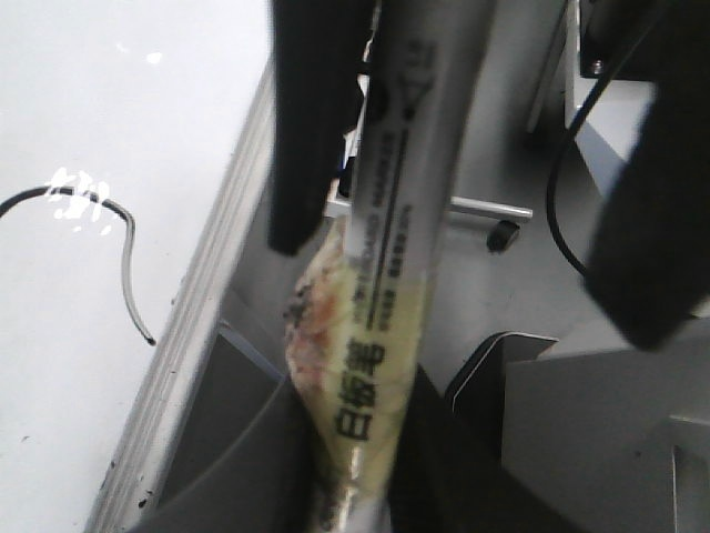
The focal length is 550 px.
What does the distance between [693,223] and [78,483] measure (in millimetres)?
201

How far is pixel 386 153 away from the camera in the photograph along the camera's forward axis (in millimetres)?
69

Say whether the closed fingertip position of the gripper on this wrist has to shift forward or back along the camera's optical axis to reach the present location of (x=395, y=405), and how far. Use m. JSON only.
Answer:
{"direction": "back", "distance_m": 0.033}

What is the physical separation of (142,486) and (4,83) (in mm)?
153

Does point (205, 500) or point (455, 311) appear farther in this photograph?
point (455, 311)

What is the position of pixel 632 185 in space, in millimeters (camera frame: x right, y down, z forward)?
(65, -14, 130)

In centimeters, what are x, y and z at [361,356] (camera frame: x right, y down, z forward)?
(0.1, 1.6, 7.9)

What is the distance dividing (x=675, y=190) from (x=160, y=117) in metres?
0.198

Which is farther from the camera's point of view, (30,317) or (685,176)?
(30,317)

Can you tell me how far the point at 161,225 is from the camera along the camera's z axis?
8.93 inches

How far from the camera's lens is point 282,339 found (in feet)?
0.384

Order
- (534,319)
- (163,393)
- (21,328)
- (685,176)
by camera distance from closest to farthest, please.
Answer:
1. (685,176)
2. (21,328)
3. (163,393)
4. (534,319)

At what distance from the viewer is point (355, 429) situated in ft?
0.272

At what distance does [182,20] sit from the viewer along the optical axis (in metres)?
0.248

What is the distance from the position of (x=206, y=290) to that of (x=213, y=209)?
37 millimetres

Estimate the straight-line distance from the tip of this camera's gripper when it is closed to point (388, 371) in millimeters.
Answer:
39

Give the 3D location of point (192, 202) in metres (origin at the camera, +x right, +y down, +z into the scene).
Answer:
(-0.071, -0.018, 0.238)

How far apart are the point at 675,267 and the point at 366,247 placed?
70 millimetres

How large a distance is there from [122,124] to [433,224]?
0.188m

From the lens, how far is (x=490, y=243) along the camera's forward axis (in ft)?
3.827

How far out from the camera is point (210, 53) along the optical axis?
10.04 inches

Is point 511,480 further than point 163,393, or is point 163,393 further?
point 163,393

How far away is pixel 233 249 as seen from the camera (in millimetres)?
243

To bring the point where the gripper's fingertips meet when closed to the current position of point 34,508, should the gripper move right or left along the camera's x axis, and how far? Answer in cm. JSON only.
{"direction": "left", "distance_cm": 10.5}

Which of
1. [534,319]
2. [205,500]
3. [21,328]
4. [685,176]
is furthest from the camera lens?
[534,319]

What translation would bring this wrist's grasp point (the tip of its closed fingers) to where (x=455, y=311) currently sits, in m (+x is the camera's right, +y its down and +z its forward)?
(0.204, 0.104, 1.002)

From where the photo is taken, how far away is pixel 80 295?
0.663 ft
